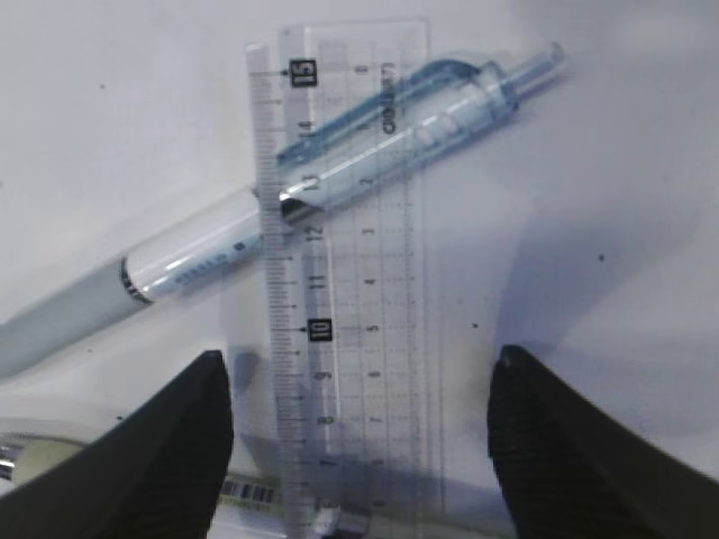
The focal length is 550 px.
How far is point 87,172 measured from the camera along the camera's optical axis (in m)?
0.118

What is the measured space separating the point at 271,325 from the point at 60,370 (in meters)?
0.051

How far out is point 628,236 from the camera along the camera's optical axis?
11.5 centimetres

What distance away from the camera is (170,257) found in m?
0.112

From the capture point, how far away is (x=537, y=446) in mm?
93

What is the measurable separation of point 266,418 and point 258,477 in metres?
0.015

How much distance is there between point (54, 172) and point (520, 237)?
100 millimetres

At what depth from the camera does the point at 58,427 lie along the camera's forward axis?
0.433 feet

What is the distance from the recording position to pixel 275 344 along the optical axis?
4.86 inches

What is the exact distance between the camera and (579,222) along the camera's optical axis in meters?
0.115

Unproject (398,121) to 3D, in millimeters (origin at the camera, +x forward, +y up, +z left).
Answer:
(105, 24, -7)

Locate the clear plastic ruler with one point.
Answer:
[354,281]

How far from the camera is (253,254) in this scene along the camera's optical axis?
11.9cm

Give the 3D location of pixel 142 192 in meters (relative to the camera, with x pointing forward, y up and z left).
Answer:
(0.118, 0.012, 0.047)

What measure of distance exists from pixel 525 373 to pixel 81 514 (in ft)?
0.240
